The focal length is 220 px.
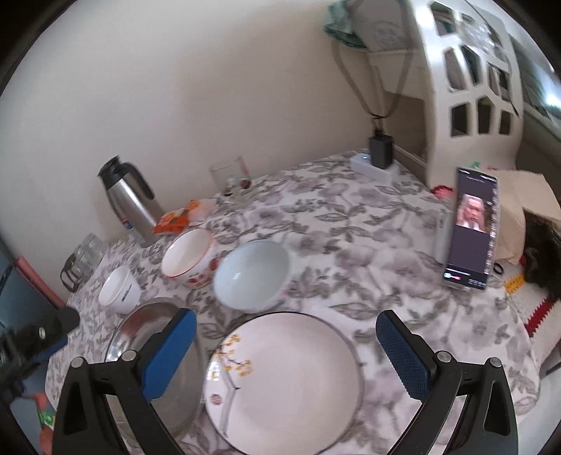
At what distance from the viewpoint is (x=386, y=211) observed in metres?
0.36

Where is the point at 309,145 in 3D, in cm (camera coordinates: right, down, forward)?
(7.3, -29.2, 56.8)

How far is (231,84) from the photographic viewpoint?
0.44m

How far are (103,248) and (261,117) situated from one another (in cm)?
75.6

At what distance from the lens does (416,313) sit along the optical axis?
224 millimetres

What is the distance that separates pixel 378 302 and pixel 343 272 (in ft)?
0.23

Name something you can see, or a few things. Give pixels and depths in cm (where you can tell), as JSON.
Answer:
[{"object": "steel plate", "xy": [183, 379], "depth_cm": 22.9}, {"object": "charger", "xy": [380, 151], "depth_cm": 37.1}, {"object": "phone", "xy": [471, 228]}, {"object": "white plate", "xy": [283, 382], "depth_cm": 22.1}]

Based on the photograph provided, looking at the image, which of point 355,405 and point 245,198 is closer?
point 355,405

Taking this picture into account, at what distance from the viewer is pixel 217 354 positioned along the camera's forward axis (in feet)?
0.80

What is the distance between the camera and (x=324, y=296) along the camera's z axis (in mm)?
285

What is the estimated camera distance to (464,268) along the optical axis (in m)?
0.21

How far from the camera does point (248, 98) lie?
0.47 metres

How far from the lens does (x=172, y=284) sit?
40.1cm

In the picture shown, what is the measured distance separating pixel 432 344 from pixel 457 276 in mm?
95

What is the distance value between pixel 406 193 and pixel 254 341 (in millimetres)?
379

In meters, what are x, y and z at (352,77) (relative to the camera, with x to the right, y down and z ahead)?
(0.186, -0.464, 0.435)

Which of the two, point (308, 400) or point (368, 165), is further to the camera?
point (368, 165)

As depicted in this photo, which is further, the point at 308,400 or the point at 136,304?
the point at 136,304
